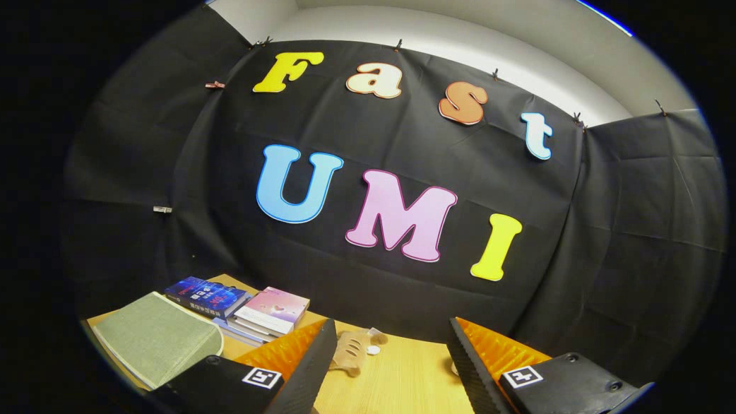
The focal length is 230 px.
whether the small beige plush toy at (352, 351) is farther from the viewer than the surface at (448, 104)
no
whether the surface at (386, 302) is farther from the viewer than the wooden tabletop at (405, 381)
yes
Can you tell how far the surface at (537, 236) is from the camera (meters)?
0.762 m
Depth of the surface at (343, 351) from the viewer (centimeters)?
49.3 cm
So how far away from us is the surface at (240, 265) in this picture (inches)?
37.4 in
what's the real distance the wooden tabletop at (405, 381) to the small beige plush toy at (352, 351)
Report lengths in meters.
0.174 m
